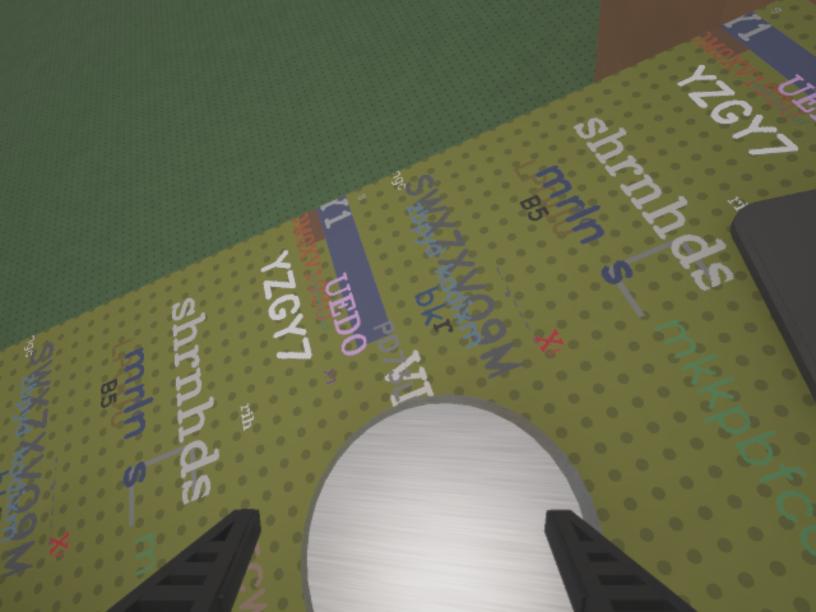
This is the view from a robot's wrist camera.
Based on this wrist cam shot, is the can left of where the TCP is now? no
Do we move right or left to line up with the surface at 268,602? left
In the wrist camera's image, what's the vertical gap between the surface at 268,602 and the gripper's pointing direction? down: 2.5 inches
